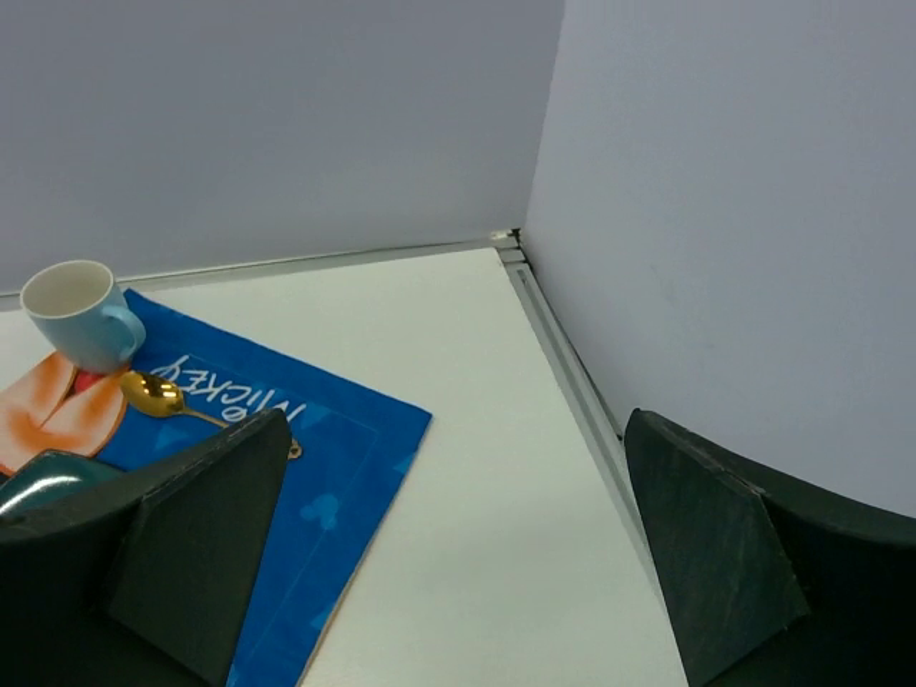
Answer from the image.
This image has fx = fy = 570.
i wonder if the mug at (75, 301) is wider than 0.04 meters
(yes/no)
Yes

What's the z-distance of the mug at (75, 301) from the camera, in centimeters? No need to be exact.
58 centimeters

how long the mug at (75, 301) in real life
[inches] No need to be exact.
5 inches

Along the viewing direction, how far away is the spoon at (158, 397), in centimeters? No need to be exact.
57 centimeters

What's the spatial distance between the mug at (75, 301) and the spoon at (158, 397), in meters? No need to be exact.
0.13 meters

